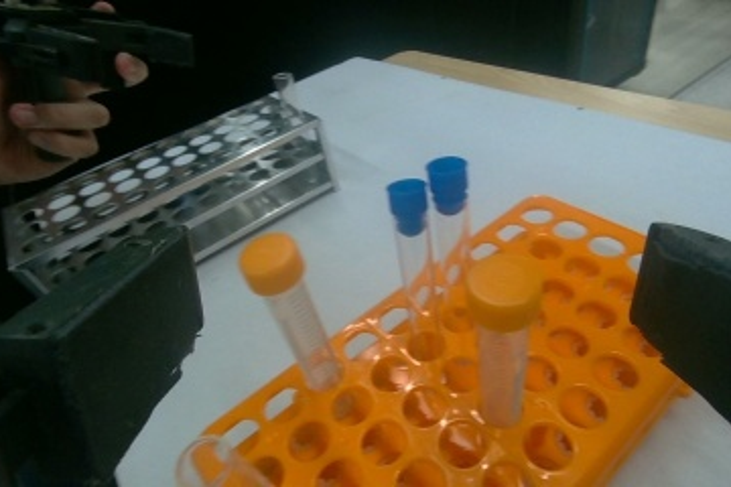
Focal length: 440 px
Viewing this image upside down (turned, not mirrored), which side of the blue cap at (x=447, y=167) is the orange-capped tube at (x=271, y=264) on, right or left?
Right.
Would shifting the blue cap at (x=447, y=167) to the right, in the camera's view, reduce its clearance from the orange-capped tube at (x=271, y=264)?
No.
